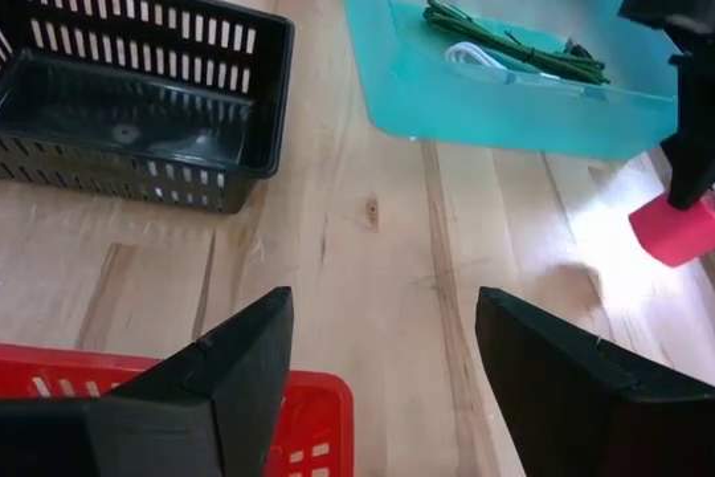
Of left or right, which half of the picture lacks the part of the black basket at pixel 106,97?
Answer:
Right.
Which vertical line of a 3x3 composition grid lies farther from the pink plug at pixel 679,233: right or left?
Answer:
Left.
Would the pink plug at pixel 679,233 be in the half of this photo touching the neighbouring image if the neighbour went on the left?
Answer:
No.
